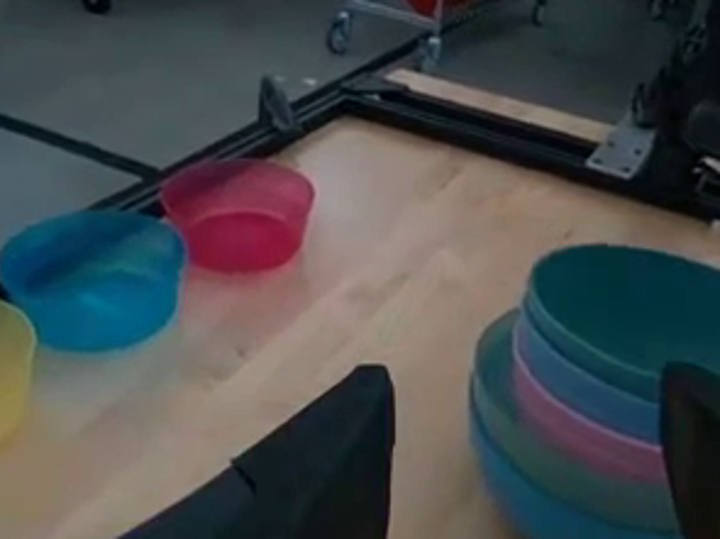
**What gripper opening do I need for the pink bowl at x=237, y=201, in inches? Digits only.**
4.3

**The teal bowl at x=633, y=308 and the pink bowl at x=237, y=201: distance, in inches? Digits only.**
14.5

